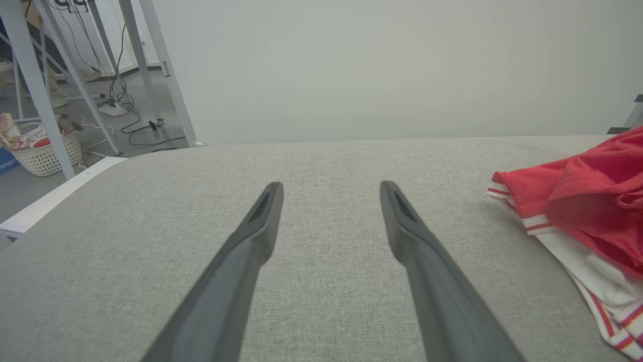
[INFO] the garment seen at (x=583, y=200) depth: 183mm
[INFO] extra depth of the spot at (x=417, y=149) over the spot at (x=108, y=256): 151mm
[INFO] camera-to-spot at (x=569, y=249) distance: 210mm
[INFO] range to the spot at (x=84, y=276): 213mm
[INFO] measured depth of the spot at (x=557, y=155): 356mm
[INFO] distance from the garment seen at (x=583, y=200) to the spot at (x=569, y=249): 58mm
